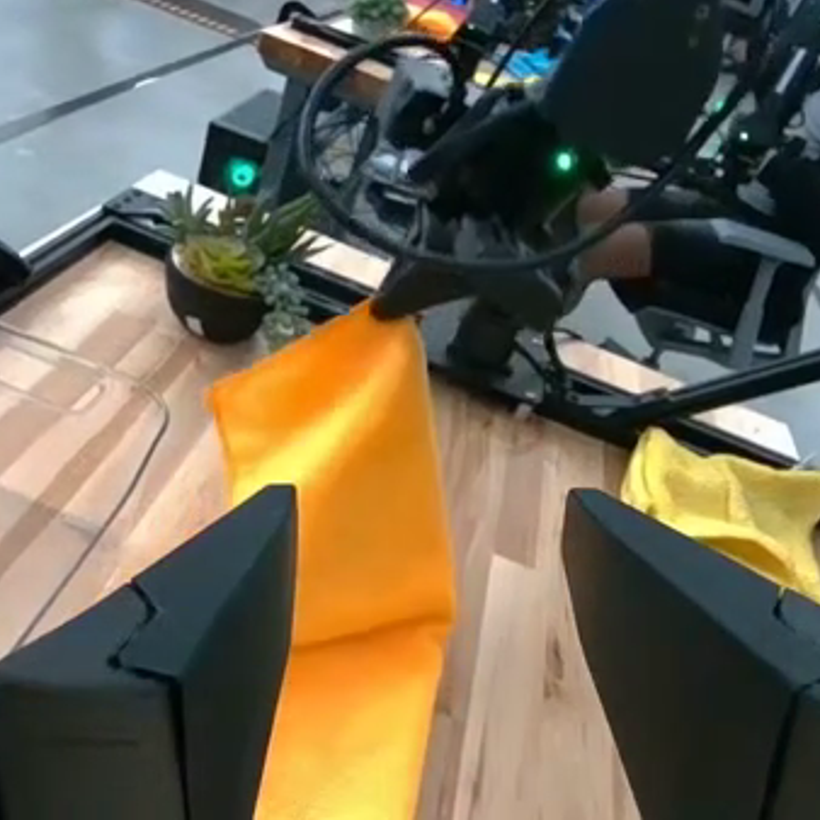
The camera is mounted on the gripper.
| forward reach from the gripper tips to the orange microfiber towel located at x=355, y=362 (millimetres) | 273 |
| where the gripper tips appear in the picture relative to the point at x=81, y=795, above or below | above |
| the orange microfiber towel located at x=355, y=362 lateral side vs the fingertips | left |
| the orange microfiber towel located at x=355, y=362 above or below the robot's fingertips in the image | above |
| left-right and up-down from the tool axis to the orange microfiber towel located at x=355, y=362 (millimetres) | left by 20, down by 64 |
